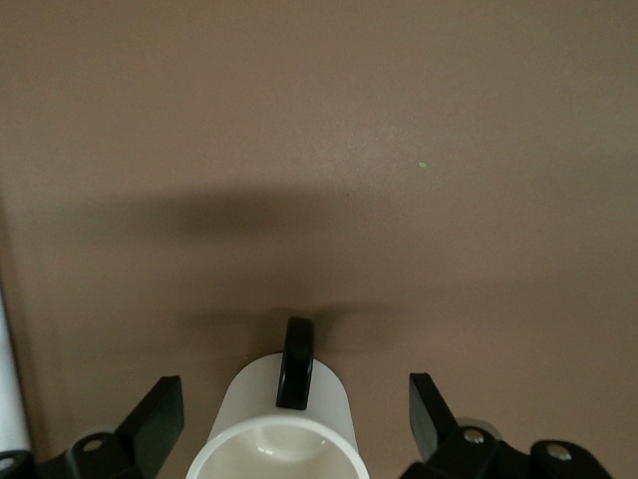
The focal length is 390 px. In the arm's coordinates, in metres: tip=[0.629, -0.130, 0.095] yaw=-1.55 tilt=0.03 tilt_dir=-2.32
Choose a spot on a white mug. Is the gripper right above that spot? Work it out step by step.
White mug: pixel (260, 439)
Where the gripper would land: (299, 334)
Error right in the image ≈ -0.031 m
Error up in the image ≈ -0.095 m
Image right, in the arm's axes = (cos(yaw), sin(yaw)) = (cos(-1.55), sin(-1.55)) = (0.021, -1.000)
Image up, in the arm's axes = (-sin(yaw), cos(yaw)) = (1.000, 0.021)
Move = error right × image right + error up × image up = -0.031 × (0.021, -1.000) + (-0.095) × (1.000, 0.021) = (-0.096, 0.029) m
Target = tip + move = (0.629, -0.130) + (-0.096, 0.029) = (0.533, -0.101) m
Length of the move = √((-0.096)² + 0.029²) = 0.100 m
Lined up (within 0.02 m)? 0.100 ≥ 0.02, so no
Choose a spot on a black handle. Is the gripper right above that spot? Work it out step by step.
Black handle: pixel (295, 374)
Where the gripper would land: (299, 334)
Error right in the image ≈ -0.002 m
Error up in the image ≈ -0.016 m
Image right, in the arm's axes = (cos(yaw), sin(yaw)) = (cos(-1.55), sin(-1.55)) = (0.021, -1.000)
Image up, in the arm's axes = (-sin(yaw), cos(yaw)) = (1.000, 0.021)
Move = error right × image right + error up × image up = -0.002 × (0.021, -1.000) + (-0.016) × (1.000, 0.021) = (-0.016, 0.002) m
Target = tip + move = (0.629, -0.130) + (-0.016, 0.002) = (0.613, -0.128) m
Length of the move = √((-0.016)² + 0.002²) = 0.016 m
Lined up (within 0.02 m)? 0.016 < 0.02, so yes
